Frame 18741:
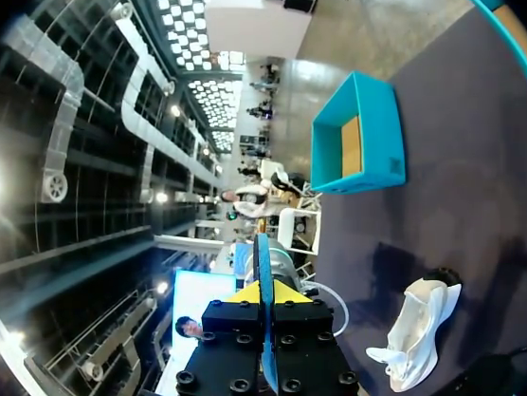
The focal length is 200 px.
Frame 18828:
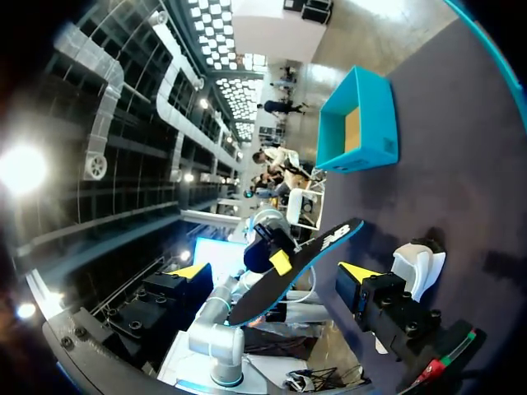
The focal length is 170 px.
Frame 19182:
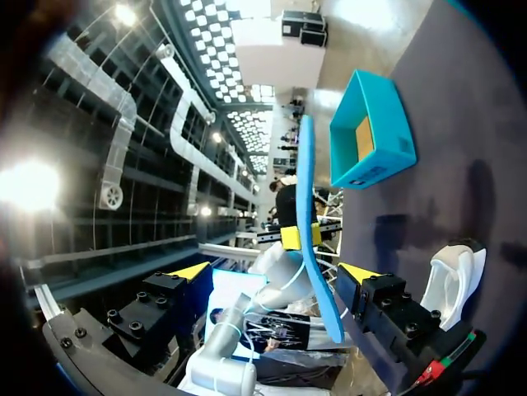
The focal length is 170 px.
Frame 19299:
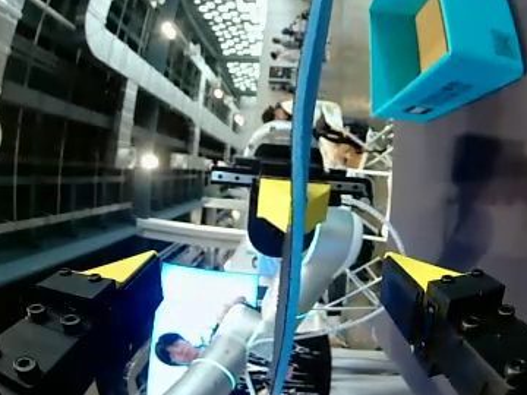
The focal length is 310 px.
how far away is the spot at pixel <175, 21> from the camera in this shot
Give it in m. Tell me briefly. Approximately 6.60 meters.
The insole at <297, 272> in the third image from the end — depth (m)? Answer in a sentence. That's 0.23 meters.
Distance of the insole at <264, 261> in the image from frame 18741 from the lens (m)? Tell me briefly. Looks like 0.12 meters.
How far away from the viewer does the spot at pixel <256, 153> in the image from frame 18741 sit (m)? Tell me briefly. Looks like 7.46 meters.
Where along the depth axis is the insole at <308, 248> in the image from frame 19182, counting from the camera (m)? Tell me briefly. 0.15 meters or so.
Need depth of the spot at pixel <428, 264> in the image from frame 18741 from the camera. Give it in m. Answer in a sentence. Its depth is about 0.30 meters.
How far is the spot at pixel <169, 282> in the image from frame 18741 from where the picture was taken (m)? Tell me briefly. Close to 6.18 meters.
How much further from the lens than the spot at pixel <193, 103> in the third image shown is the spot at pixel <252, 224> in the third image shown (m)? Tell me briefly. Around 3.05 meters, I think.
